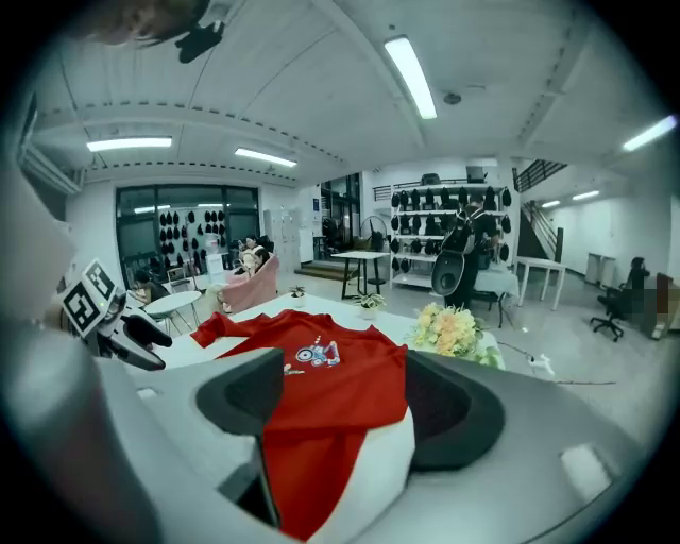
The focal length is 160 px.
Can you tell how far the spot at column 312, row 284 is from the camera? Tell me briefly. Approximately 3.56 m.
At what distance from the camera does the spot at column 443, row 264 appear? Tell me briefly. The spot at column 443, row 264 sits about 1.46 m away.
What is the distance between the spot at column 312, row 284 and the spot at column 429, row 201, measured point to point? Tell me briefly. ~2.84 m
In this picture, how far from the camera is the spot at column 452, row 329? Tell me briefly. Approximately 0.31 m.
